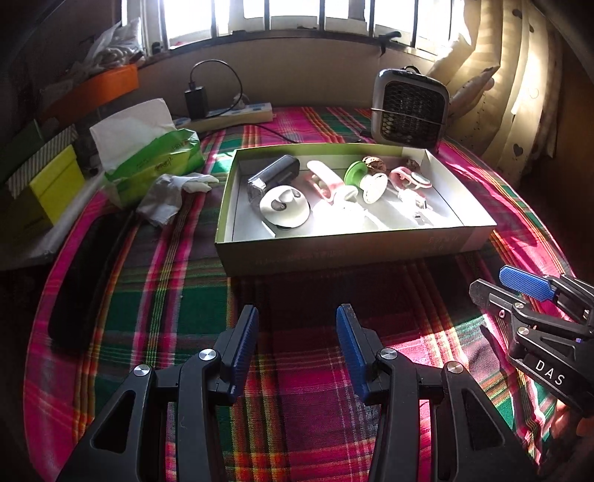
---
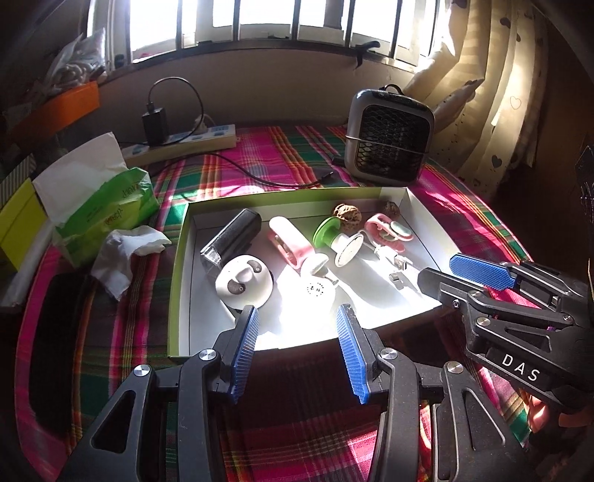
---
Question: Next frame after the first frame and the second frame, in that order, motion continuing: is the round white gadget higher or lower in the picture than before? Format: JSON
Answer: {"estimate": "lower"}

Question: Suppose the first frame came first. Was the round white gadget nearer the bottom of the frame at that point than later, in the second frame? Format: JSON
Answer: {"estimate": "no"}

